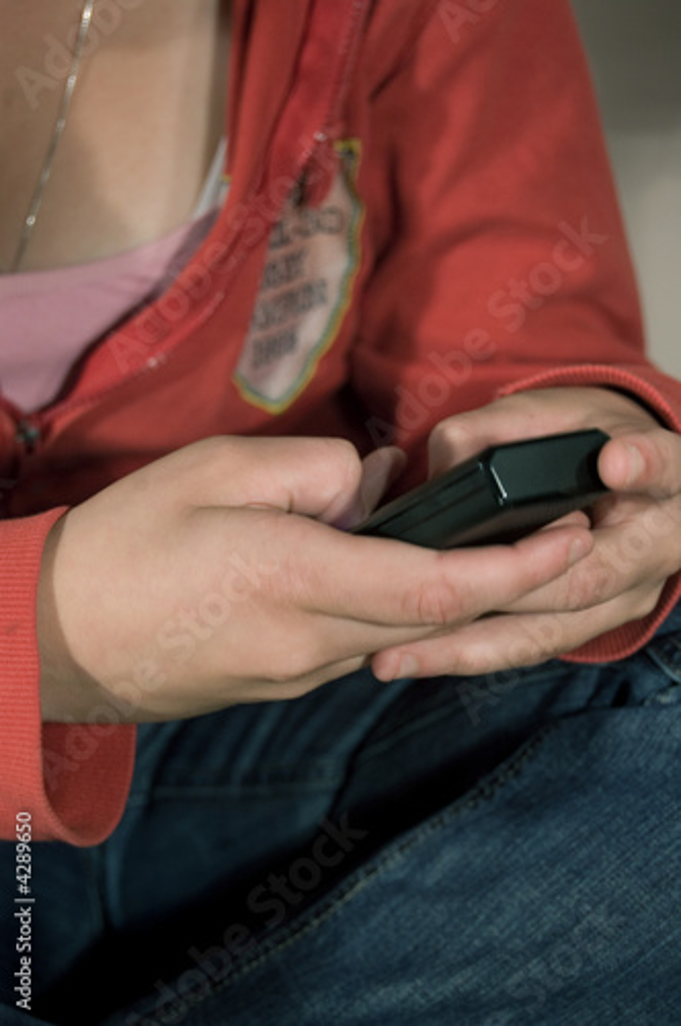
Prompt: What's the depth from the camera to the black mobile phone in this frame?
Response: 50.8 centimetres

